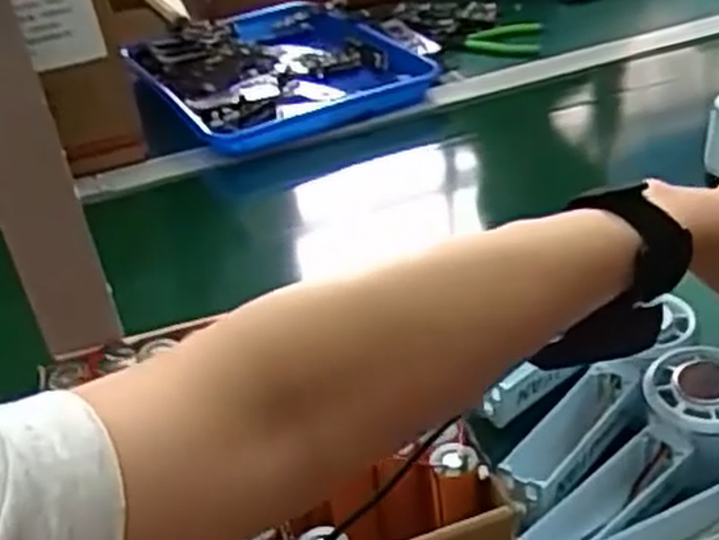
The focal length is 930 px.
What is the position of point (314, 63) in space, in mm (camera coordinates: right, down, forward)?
(-48, -225, 1024)

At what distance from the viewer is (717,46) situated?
3.266 feet

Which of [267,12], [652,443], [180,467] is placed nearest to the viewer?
[180,467]

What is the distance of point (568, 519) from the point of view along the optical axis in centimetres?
44.6

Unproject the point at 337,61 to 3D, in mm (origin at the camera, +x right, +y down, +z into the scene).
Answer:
(-23, -226, 1016)

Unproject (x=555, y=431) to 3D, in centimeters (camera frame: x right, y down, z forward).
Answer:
(10.6, 8.7, 49.3)

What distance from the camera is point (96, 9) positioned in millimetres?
805

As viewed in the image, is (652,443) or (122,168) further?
(122,168)

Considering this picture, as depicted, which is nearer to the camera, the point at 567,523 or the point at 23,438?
the point at 23,438

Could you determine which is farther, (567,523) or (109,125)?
(109,125)

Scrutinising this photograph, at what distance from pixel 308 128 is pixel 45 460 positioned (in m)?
0.642

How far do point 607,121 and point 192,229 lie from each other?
0.405 metres

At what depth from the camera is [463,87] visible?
0.931 metres

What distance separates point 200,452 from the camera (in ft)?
0.893

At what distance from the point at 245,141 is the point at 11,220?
0.393 meters

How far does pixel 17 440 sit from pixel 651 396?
0.993 ft

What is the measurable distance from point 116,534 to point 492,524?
177mm

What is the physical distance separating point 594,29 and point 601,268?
72.6 centimetres

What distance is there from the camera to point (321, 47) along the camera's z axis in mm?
1054

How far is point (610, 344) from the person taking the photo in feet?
1.423

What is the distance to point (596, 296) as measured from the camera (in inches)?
14.84

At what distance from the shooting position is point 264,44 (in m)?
1.059

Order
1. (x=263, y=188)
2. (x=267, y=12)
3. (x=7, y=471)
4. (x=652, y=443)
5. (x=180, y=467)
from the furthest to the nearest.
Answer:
1. (x=267, y=12)
2. (x=263, y=188)
3. (x=652, y=443)
4. (x=180, y=467)
5. (x=7, y=471)
